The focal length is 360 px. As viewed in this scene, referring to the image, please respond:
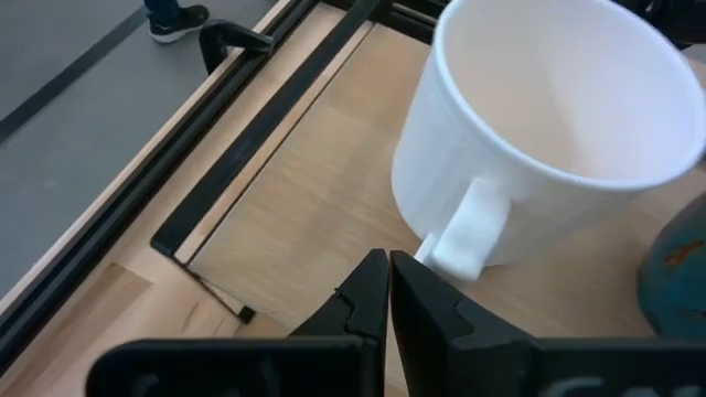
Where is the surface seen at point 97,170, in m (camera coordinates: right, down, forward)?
(-0.902, -0.112, 1.235)

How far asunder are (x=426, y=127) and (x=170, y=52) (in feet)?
5.641

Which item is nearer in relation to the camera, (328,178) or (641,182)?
(641,182)

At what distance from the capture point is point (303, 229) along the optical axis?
0.172 metres

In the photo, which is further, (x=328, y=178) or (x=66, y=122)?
(x=66, y=122)

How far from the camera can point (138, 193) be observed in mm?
312

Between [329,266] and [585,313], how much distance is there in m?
0.122

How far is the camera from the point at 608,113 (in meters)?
0.125

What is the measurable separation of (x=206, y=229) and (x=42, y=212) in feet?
4.518

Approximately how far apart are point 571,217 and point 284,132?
141 mm

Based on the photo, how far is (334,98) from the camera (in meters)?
0.207

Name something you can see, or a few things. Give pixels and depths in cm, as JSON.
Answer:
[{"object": "white mug", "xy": [552, 122], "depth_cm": 14.0}]

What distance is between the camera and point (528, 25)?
122 millimetres

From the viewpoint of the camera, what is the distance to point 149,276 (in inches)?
11.60

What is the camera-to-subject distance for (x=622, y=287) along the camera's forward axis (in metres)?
0.174

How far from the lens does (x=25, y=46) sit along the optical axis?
56.28 inches

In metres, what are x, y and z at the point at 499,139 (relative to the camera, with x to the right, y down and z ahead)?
(0.035, -0.016, 0.088)
